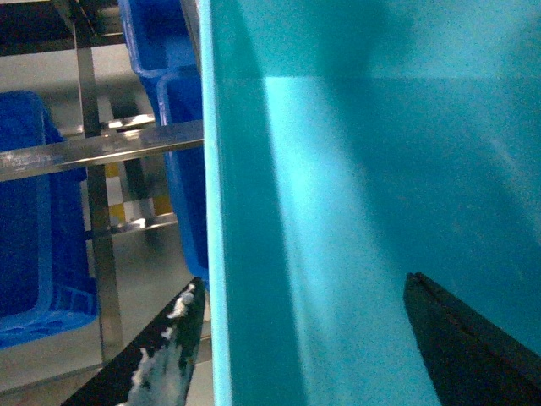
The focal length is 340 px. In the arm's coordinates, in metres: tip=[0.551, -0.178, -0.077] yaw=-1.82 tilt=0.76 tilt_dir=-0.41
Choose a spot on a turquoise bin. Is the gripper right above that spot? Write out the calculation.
Turquoise bin: pixel (373, 127)
Spot straight below the gripper: (271, 286)
Error right in the image ≈ 0.072 m
Error up in the image ≈ 0.103 m
Image right, in the arm's axes = (cos(yaw), sin(yaw)) = (cos(-1.82), sin(-1.82)) = (-0.247, -0.969)
Image up, in the arm's axes = (-sin(yaw), cos(yaw)) = (0.969, -0.247)
Move = error right × image right + error up × image up = 0.072 × (-0.247, -0.969) + 0.103 × (0.969, -0.247) = (0.082, -0.095) m
Target = tip + move = (0.551, -0.178) + (0.082, -0.095) = (0.633, -0.273) m
Length of the move = √(0.082² + (-0.095)²) = 0.125 m
Lined up (within 0.02 m)? 0.125 ≥ 0.02, so no
